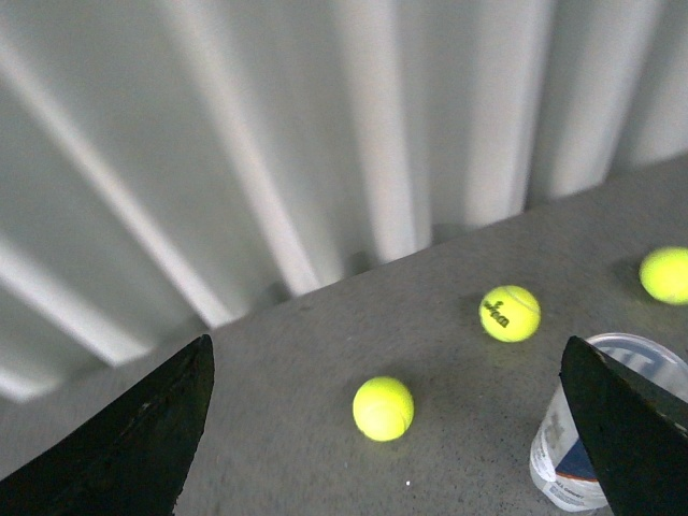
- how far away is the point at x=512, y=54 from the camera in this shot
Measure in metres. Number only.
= 0.467
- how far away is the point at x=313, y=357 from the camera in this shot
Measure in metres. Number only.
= 0.581
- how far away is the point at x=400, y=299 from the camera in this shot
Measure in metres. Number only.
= 0.613
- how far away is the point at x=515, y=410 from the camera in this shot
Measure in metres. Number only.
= 0.476
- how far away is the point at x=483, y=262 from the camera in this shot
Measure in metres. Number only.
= 0.624
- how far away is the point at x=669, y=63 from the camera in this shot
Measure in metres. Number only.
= 0.551
